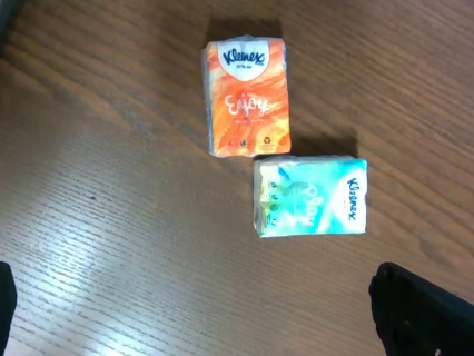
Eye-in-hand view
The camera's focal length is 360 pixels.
Question: Jaw opening for the green packet located at (309, 188)?
A: 31 millimeters B: 51 millimeters C: 19 millimeters
Answer: B

Question: How wide is the orange Kleenex pack located at (245, 60), so I know how far to open the claw?
A: 53 millimeters B: 35 millimeters C: 23 millimeters
Answer: A

Question: What's the depth of the orange Kleenex pack located at (245, 60) in this frame?
A: 106 millimeters B: 229 millimeters
Answer: B

Question: Measure the orange Kleenex pack located at (245, 60) to the green packet located at (309, 188), straight line.
A: 93 millimeters B: 191 millimeters
Answer: A

Question: Please report the distance between the lens and the green packet located at (309, 188).
A: 516 millimeters B: 237 millimeters C: 108 millimeters D: 50 millimeters
Answer: B

Question: From the image, estimate how long the orange Kleenex pack located at (245, 60) really is.
A: 111 millimeters B: 76 millimeters
Answer: B

